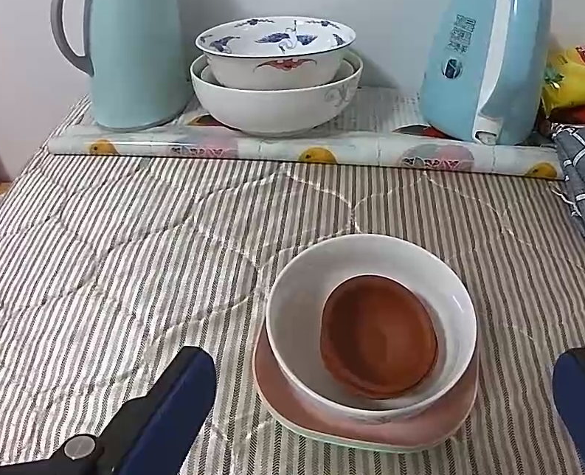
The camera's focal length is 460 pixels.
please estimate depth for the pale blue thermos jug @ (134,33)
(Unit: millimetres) 451
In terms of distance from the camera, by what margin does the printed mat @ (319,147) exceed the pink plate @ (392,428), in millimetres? 225
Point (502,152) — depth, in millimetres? 442
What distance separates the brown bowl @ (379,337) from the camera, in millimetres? 262
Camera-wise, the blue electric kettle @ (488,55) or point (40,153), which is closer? blue electric kettle @ (488,55)
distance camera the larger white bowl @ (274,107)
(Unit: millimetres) 432
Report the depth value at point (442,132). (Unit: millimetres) 504
